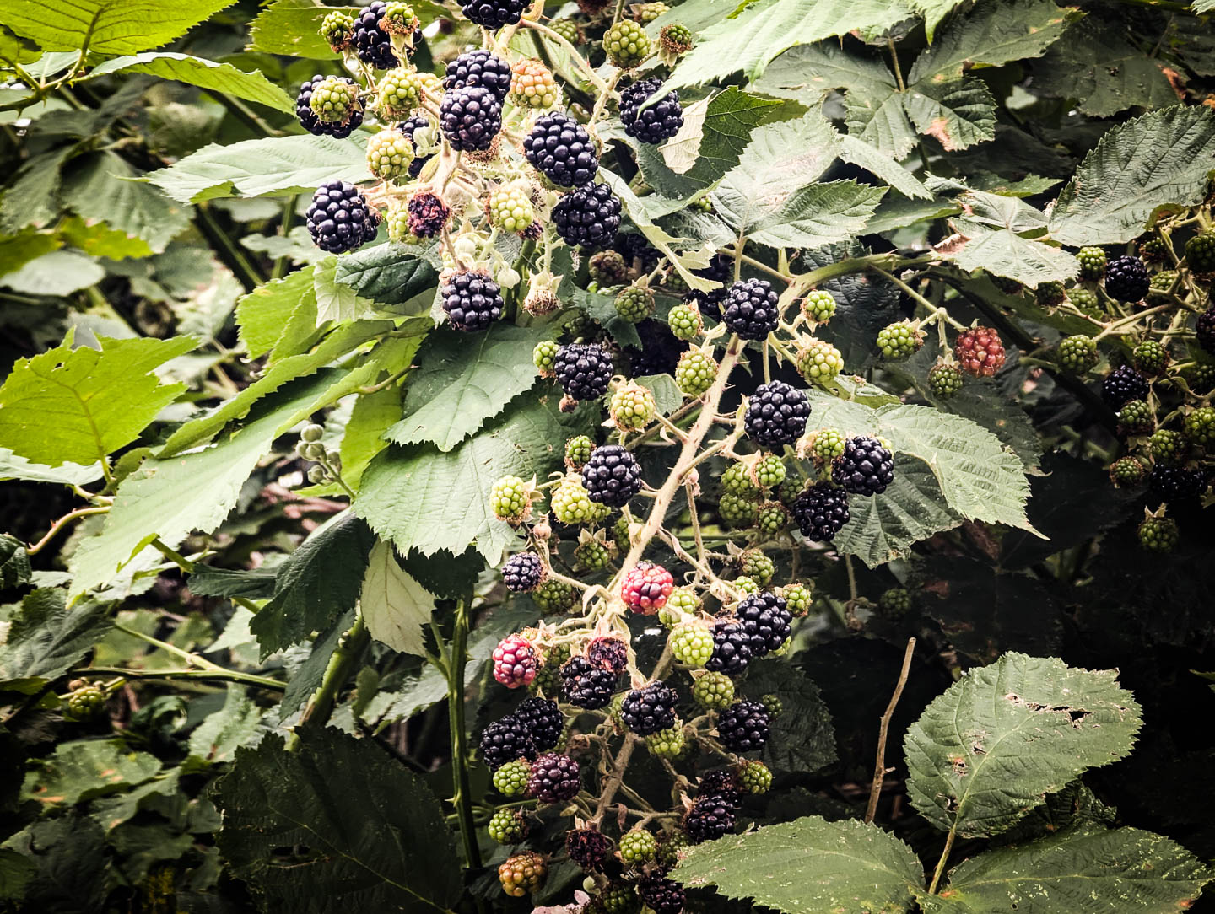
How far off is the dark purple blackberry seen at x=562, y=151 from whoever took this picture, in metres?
Estimated at 0.320 metres.
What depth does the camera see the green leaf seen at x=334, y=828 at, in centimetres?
Approximately 39.4 centimetres.
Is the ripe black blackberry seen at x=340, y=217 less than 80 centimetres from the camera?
Yes.
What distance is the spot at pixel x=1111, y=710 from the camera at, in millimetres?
331 millimetres, roughly.
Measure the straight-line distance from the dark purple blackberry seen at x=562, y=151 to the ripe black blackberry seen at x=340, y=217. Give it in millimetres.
Somewhere around 64 millimetres.
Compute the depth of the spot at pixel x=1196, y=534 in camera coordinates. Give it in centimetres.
I'd estimate 40.8 centimetres.
